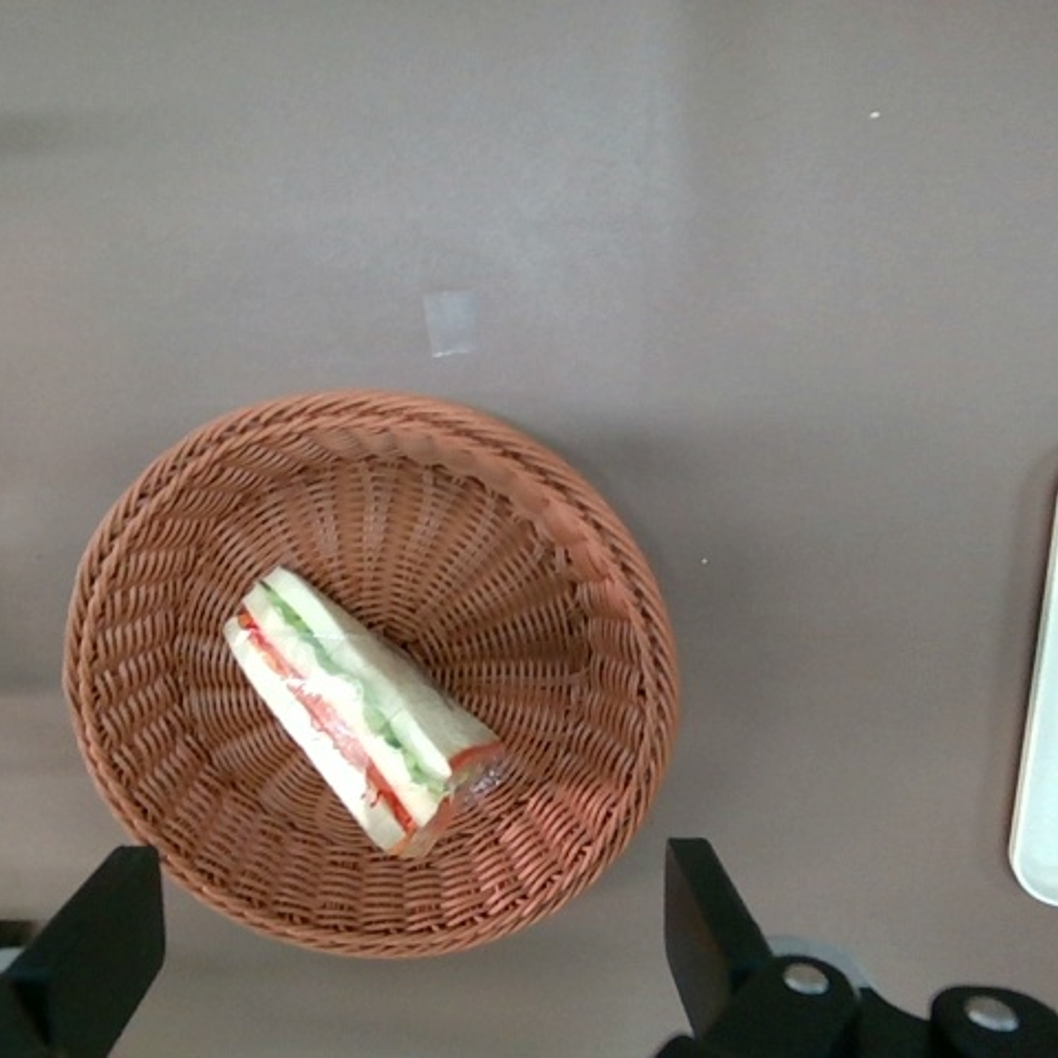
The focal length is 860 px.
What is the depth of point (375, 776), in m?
0.355
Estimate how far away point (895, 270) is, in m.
0.405
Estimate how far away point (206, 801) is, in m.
0.460
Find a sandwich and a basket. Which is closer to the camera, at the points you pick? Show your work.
Sandwich: at (358, 708), depth ≈ 36.9 cm
Basket: at (157, 554), depth ≈ 41.9 cm
Depths: 36.9 < 41.9
Closer: sandwich
